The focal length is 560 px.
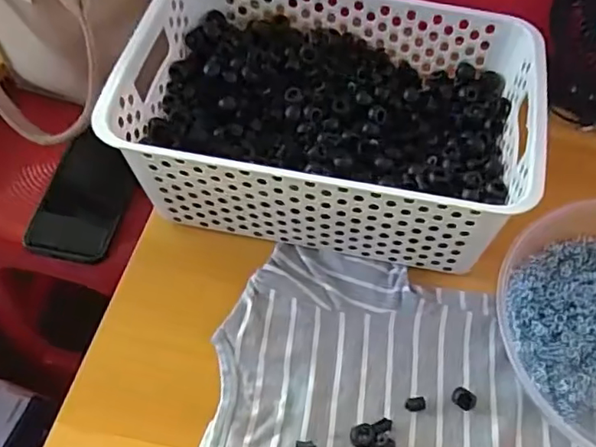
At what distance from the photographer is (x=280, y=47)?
0.500m

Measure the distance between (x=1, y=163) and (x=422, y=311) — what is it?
1.580 ft

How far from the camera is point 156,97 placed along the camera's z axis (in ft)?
1.565

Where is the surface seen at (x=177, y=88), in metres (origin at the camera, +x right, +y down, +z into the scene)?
(-0.097, -0.109, 0.486)

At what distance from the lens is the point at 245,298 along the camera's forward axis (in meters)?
0.439

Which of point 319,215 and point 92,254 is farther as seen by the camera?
point 92,254

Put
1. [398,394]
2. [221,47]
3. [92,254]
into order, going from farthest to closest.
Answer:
[92,254] > [221,47] > [398,394]

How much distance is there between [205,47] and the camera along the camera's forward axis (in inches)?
19.73

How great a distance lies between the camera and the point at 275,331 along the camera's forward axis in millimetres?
426

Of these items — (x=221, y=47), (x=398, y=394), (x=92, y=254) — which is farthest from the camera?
(x=92, y=254)

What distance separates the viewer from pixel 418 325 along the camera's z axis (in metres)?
0.430

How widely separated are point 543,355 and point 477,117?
210 millimetres

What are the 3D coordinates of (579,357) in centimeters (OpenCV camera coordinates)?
(21.4, 10.1, 40.0)

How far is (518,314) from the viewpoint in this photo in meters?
0.419

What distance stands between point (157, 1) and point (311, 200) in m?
0.205

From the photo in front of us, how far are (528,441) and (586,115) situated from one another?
0.354 meters

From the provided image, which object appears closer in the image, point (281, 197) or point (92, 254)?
point (281, 197)

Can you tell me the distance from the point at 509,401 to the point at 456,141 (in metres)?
0.219

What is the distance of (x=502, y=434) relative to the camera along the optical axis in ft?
1.251

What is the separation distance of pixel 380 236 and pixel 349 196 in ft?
0.172

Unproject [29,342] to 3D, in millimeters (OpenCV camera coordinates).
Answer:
(-361, 164, 782)

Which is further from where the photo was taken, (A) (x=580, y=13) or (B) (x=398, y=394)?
(A) (x=580, y=13)

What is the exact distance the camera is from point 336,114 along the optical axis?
0.486m
